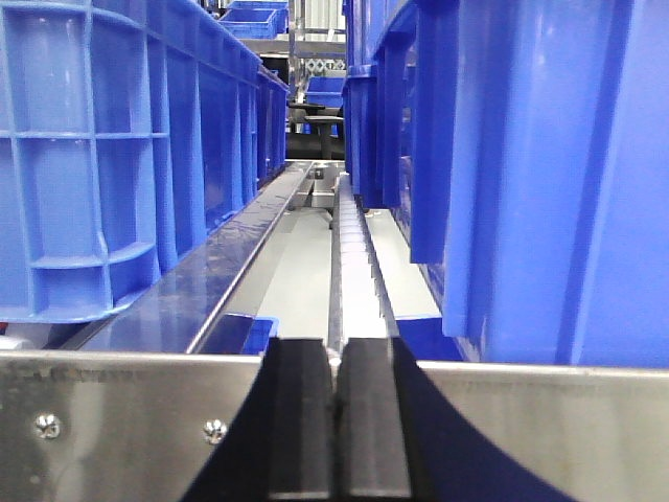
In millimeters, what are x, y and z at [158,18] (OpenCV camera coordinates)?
(-90, -111, 265)

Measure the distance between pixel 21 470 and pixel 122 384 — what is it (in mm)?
47

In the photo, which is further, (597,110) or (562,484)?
(562,484)

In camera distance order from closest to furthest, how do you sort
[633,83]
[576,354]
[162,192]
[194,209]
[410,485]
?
[410,485]
[633,83]
[576,354]
[162,192]
[194,209]

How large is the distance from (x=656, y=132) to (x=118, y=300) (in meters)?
0.227

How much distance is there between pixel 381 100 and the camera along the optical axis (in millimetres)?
539

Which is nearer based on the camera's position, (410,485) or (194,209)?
(410,485)

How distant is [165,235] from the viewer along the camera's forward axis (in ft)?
0.948

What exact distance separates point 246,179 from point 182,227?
22.0 centimetres

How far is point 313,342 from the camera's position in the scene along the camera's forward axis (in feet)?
0.349

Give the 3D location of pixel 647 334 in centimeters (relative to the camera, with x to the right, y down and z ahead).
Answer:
(11.7, 3.7, 19.3)

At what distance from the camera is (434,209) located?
289 mm

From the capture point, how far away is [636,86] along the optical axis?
0.515 ft

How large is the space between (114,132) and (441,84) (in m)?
0.162

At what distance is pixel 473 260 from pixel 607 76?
0.249 ft

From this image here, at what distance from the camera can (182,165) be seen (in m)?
0.327

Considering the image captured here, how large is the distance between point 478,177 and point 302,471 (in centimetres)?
14.4

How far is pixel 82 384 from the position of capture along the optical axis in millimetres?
186

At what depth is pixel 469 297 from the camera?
0.202 m

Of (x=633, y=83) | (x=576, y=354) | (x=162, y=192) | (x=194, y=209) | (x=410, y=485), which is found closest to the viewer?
(x=410, y=485)

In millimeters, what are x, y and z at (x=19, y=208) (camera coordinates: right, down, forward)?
(-132, -11, 218)

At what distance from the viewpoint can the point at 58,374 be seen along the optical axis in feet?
0.604

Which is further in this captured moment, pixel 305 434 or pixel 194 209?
pixel 194 209
